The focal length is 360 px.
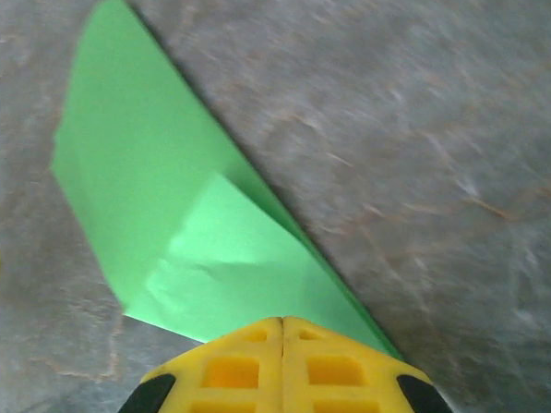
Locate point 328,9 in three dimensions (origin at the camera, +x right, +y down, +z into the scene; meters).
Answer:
(0.016, -0.058, 0.105)

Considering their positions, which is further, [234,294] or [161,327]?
[161,327]

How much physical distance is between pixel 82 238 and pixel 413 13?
180 millimetres

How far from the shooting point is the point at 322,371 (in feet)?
0.24

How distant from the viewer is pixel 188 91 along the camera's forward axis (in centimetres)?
13.7

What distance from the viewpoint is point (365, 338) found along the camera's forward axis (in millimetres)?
101

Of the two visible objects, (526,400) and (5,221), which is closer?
(526,400)

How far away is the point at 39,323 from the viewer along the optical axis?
222 millimetres

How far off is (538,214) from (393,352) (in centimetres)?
5.1

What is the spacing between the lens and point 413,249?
0.312 feet

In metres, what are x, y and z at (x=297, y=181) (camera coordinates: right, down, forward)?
(0.007, -0.008, 0.114)

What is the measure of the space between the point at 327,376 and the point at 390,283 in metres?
0.04

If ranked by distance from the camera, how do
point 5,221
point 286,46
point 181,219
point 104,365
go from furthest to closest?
point 5,221, point 104,365, point 181,219, point 286,46

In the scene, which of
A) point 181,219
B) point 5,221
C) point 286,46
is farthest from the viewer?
point 5,221

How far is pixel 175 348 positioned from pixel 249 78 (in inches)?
4.39

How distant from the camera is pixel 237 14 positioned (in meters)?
0.12

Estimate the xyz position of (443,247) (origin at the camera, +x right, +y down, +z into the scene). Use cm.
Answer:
(4.3, 1.0, 9.1)

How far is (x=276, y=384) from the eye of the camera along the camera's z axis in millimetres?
63

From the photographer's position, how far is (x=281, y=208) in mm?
116

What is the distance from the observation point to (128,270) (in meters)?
0.17

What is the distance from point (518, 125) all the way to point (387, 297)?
54 mm

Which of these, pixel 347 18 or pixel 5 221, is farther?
pixel 5 221

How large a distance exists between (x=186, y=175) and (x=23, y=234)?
0.15m
